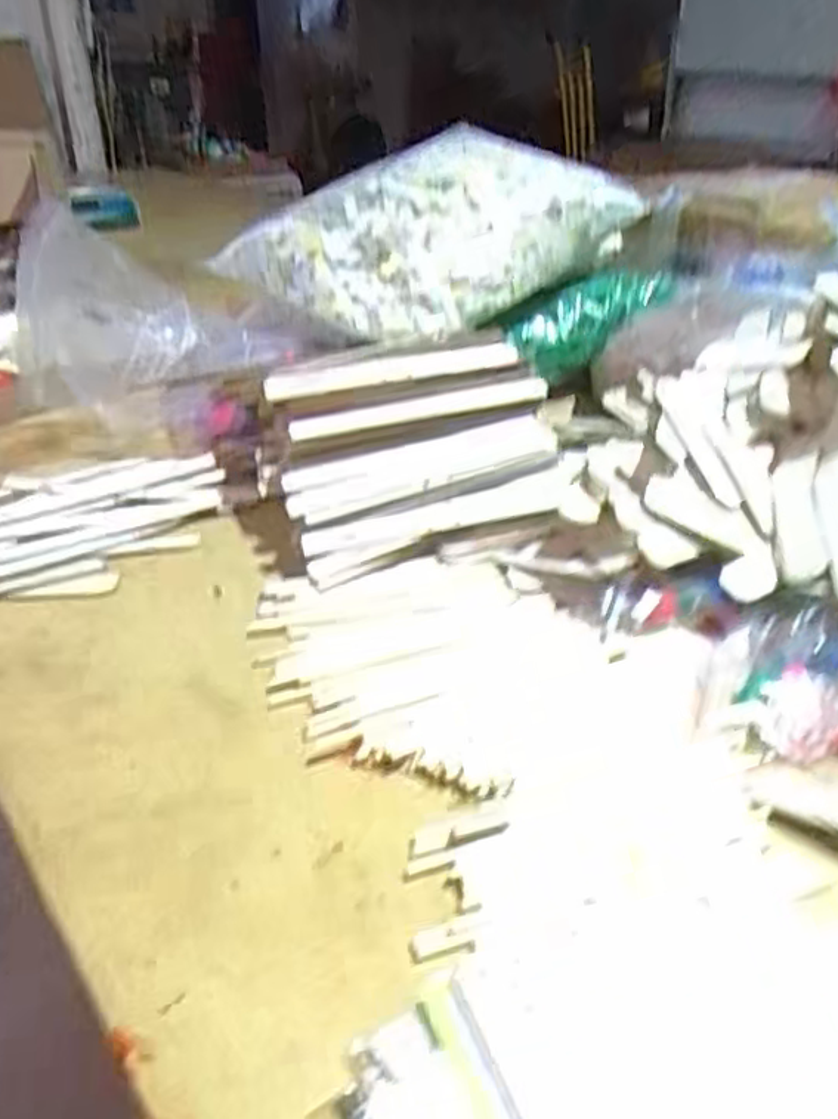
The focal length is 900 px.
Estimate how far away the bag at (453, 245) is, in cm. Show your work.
Edges: (209, 265), (646, 203)
Real size: about 44.8 cm
Size in the image = sqrt((646 - 209)^2 + (265 - 203)^2) = 441 px
Depth = focal length * real size / size in the image = 900 * 44.8 / 441 = 91.4 cm
